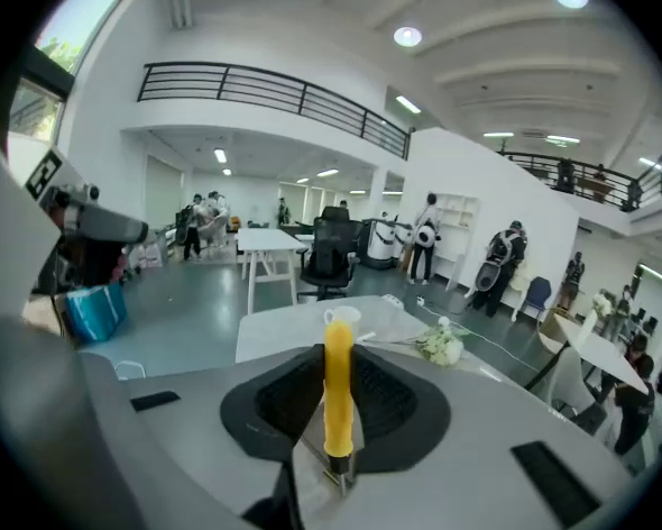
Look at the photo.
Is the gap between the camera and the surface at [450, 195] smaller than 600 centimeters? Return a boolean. true
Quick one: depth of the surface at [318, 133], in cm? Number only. 277.0
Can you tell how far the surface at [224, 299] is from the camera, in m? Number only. 1.951
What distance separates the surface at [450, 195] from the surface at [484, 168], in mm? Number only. 900
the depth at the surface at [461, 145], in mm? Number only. 2600
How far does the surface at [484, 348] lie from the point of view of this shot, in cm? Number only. 143.4
